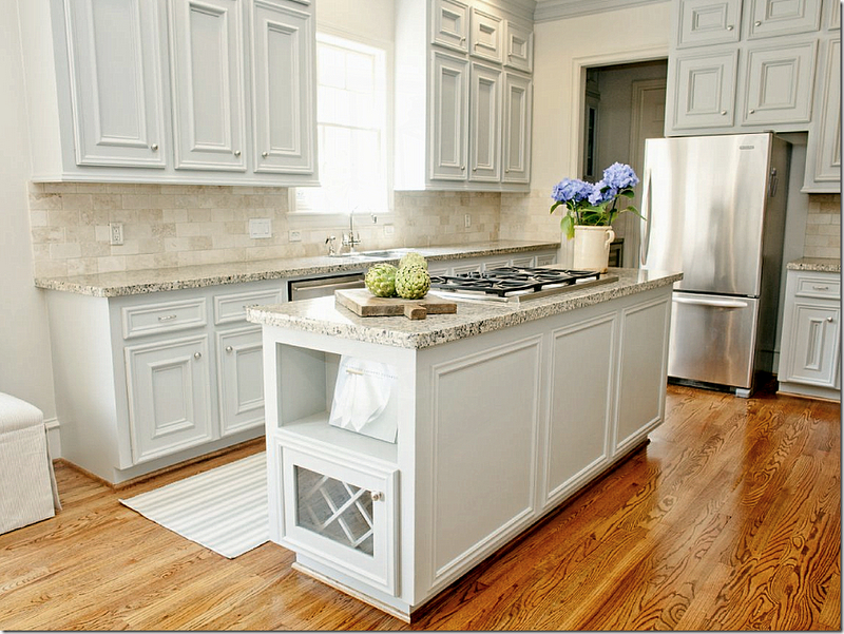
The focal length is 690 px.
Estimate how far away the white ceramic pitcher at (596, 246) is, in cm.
331.8
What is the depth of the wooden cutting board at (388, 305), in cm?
214.6
